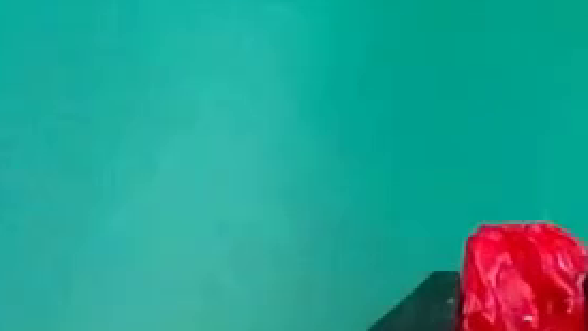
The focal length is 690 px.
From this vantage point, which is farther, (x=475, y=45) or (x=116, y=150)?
(x=475, y=45)

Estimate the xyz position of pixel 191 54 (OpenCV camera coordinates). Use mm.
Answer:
(-19, -22, 146)

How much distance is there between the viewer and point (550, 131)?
14.4 centimetres

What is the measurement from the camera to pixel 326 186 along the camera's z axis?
133 mm

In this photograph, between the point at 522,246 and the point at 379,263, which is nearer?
the point at 522,246

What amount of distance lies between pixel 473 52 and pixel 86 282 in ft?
0.30

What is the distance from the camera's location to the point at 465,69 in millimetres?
150

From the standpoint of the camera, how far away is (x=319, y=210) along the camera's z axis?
130mm

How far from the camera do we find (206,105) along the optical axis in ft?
0.46

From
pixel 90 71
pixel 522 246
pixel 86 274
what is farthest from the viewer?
pixel 90 71

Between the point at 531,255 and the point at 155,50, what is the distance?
0.284ft

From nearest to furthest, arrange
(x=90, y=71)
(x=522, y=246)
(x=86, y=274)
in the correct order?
1. (x=522, y=246)
2. (x=86, y=274)
3. (x=90, y=71)

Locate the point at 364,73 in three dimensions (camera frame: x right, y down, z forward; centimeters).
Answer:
(1.5, -1.9, 14.7)

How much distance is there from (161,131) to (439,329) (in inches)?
2.89

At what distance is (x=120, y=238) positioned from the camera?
12.5cm

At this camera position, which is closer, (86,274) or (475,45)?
(86,274)

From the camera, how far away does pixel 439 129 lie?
14.2cm

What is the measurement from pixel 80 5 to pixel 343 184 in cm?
6.4

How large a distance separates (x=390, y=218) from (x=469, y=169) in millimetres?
21

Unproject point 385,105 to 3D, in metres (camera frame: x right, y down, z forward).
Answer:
(0.019, -0.012, 0.143)

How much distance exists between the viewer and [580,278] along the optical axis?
0.09m

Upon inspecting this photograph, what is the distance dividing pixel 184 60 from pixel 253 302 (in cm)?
5.2

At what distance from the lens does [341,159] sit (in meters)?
0.14
